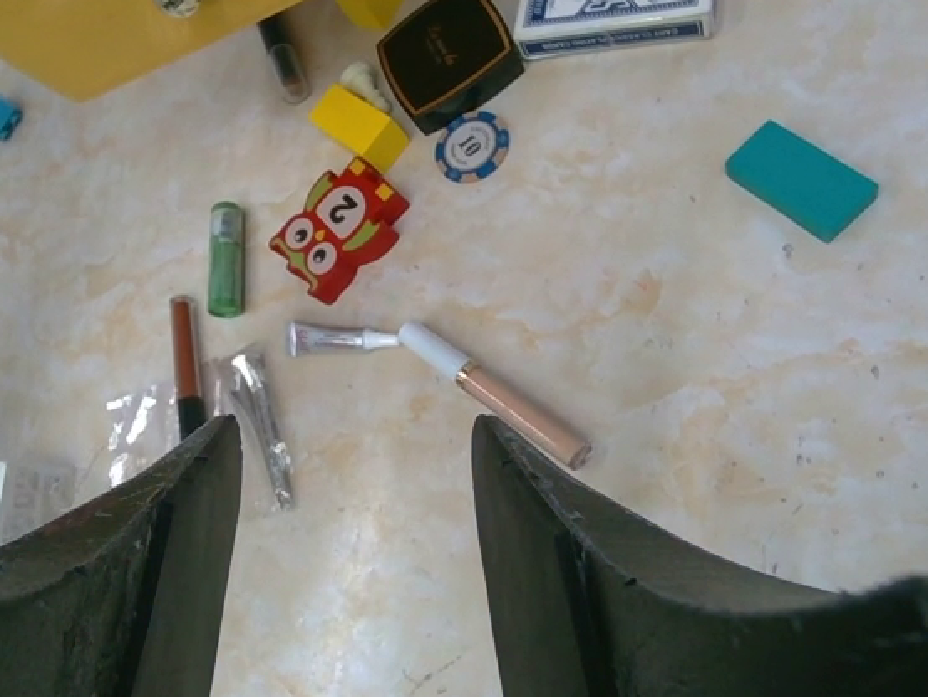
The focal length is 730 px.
For the red owl toy, is its width over 10 cm?
=> no
For the poker chip, is its width over 9 cm?
=> no
Depth reading at the yellow block at (x=347, y=118)? Use cm. Leave out the unit.
=> 38.9
Where along the depth axis is the red owl toy, counting from the camera? Use cm. Leave out the unit.
=> 37.8
